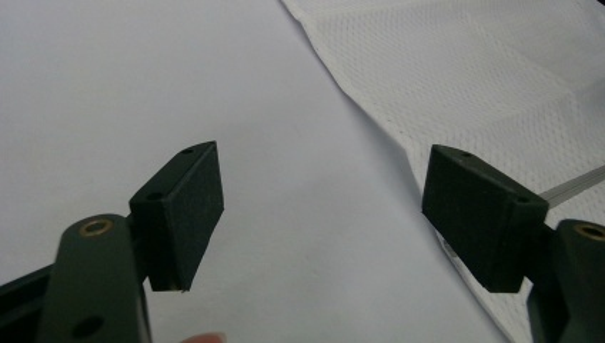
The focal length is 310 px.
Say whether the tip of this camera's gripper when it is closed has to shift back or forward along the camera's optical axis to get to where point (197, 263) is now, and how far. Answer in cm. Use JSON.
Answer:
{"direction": "back", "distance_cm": 2.2}

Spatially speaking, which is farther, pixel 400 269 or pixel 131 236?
pixel 400 269

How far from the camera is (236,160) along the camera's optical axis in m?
0.200

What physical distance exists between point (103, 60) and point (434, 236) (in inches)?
10.31

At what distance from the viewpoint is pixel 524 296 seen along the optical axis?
18.3 centimetres

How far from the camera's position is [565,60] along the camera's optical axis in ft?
1.094

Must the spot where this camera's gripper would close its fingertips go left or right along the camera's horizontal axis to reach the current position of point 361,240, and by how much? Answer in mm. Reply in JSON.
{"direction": "right", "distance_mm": 31}

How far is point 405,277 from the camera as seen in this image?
0.583 feet

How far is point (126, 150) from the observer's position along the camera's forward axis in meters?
0.191

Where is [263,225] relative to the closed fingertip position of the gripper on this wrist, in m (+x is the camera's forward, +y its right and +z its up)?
(0.073, -0.028, -0.036)

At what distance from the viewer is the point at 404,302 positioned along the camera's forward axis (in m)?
0.171

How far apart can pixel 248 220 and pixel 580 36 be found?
45.0cm

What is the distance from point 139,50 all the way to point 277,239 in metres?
0.183

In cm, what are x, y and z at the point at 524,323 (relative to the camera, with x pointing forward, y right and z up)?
(17.4, 12.5, -8.6)

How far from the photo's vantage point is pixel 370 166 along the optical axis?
0.705 feet

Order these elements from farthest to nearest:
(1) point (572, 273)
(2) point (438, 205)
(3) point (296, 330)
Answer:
(3) point (296, 330)
(2) point (438, 205)
(1) point (572, 273)

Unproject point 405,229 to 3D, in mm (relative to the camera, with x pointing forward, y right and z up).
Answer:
(194, 65, -36)

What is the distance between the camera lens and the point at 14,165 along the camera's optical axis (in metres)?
0.174

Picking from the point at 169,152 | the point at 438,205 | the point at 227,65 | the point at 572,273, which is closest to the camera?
the point at 572,273

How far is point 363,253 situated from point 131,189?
0.140 m

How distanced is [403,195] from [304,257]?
0.080 metres

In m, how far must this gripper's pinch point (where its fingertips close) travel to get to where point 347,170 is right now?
0.106

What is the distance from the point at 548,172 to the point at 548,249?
8.59 inches

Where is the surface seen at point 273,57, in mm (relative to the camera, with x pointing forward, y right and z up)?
(257, -24, 95)

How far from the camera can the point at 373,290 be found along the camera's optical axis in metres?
0.171

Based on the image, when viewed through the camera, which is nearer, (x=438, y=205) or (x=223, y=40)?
(x=438, y=205)

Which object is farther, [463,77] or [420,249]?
[463,77]
